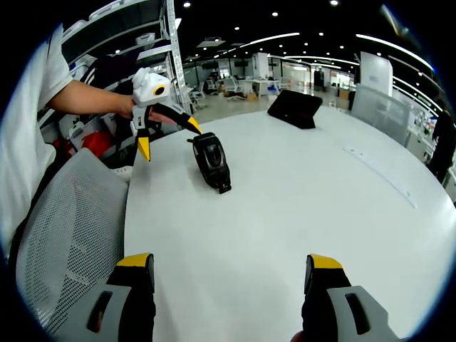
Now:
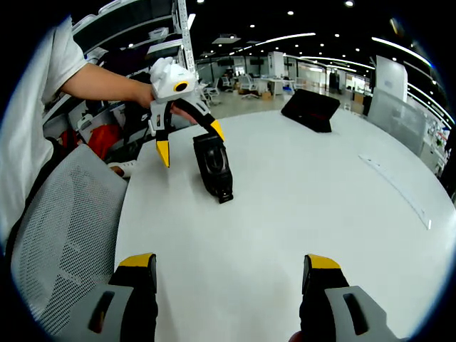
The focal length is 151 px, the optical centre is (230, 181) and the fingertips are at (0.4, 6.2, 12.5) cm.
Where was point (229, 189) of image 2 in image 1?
[228, 180]
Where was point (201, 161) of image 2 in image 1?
[201, 157]
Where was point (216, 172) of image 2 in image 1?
[215, 166]
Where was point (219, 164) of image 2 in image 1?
[218, 159]
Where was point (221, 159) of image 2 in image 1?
[220, 154]
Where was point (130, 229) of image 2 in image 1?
[136, 229]
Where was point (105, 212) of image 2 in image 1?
[110, 214]
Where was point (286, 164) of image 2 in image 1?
[276, 159]
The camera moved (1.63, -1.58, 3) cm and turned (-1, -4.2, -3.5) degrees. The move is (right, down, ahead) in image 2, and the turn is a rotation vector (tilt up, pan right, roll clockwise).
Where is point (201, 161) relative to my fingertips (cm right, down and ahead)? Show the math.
Same point in image 1: (201, 157)
Lens distortion: small
Corrected for the turn = (201, 157) rotated by (1, 4.2, 3.5) degrees = (214, 153)
Parallax in x = 214 − 201 = 13 px
Pixels from centre = 214 − 230 = -16 px
Depth = (focal length × move right − pixels from centre × move ahead) / parallax = (151 × 1.63 − (-16) × 3) / 13 = (246.13 − (-48)) / 13 = 294.13 / 13 = 22.6 cm
Right of the camera = (x − centre x) × depth / focal length = (201 − 230) × 22.6 / 151 = -4.3 cm
Down from the camera = (y − centre y) × depth / focal length = (161 − 181) × 22.6 / 151 = -3.0 cm
Offset = (right, down, depth) − fingertips = (-4.3, -3.0, 22.6) − (0.4, 6.2, 12.5) = (-4.7, -9.2, 10.1) cm
Is that point where the fingertips would close? no
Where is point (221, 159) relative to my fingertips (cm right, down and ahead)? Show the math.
Same point in image 1: (220, 154)
Lens distortion: too large to triangulate
Depth by eye ≈ 22.0 cm
Right of the camera = (x − centre x) × depth / focal length = (221 − 230) × 22.0 / 151 = -1.3 cm
Down from the camera = (y − centre y) × depth / focal length = (159 − 181) × 22.0 / 151 = -3.2 cm
Offset = (right, down, depth) − fingertips = (-1.3, -3.2, 22.0) − (0.4, 6.2, 12.5) = (-1.7, -9.4, 9.5) cm
Is that point where the fingertips would close? no
